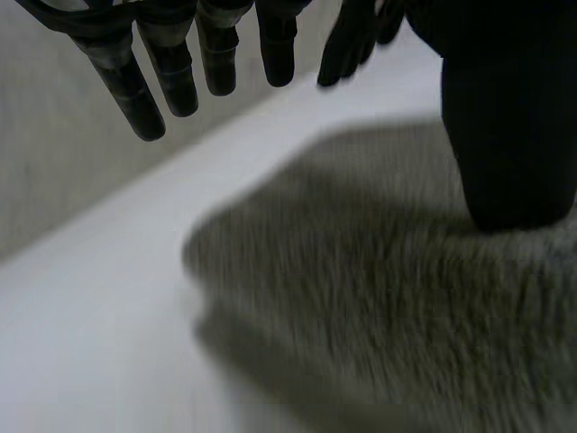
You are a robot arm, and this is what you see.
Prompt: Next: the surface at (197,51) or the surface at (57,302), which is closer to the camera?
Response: The surface at (57,302)

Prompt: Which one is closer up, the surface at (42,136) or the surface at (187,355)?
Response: The surface at (187,355)

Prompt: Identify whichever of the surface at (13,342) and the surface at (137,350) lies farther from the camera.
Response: The surface at (13,342)

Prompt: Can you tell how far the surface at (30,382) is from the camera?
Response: 0.248 meters

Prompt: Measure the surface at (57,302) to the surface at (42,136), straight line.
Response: 0.325 meters

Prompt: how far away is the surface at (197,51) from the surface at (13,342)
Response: 0.513 meters

